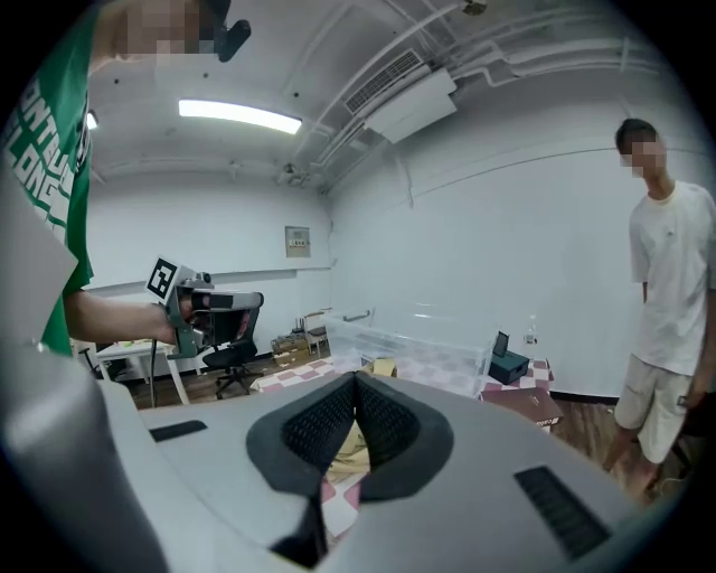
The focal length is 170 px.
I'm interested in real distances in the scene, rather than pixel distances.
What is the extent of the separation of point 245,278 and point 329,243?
5.331 ft

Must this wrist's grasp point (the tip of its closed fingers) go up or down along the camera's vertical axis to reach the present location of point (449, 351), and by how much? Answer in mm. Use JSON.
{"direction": "down", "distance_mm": 72}

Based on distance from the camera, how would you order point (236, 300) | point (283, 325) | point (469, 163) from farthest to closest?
point (283, 325) → point (469, 163) → point (236, 300)

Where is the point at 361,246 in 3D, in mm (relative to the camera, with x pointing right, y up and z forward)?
(60, 674, 2584)

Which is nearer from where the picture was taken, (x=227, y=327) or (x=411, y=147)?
(x=227, y=327)

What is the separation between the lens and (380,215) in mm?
2236

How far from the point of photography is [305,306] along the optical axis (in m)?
2.982

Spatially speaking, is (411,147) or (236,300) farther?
(411,147)

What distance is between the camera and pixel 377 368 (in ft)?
1.448

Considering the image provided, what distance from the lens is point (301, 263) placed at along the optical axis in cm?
286.9

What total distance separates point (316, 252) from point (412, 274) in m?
1.836

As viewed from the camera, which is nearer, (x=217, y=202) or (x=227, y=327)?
(x=227, y=327)

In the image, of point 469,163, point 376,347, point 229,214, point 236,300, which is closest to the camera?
point 236,300

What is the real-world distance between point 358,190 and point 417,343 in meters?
2.744

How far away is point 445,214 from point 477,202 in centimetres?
34.3

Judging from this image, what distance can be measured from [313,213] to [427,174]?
2109 millimetres

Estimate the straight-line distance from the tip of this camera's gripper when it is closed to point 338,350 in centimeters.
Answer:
58.0

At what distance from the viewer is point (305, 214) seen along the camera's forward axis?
9.441 ft

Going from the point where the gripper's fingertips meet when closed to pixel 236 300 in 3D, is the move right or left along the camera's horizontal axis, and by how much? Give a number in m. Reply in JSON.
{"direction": "left", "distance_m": 0.165}

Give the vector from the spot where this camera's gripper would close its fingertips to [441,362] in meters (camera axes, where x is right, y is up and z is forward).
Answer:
(0.186, -0.102, 0.220)

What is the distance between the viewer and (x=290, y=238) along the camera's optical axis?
2.729 meters

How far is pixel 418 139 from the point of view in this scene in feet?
5.283

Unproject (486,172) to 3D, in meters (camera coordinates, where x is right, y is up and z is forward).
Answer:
(1.216, 1.113, 1.185)

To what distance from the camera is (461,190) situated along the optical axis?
140.4cm

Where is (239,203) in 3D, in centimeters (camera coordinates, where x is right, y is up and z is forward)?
(-185.7, 136.8, 217.2)

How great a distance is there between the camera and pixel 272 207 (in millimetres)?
2502

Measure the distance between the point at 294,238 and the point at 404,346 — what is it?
2.863 m
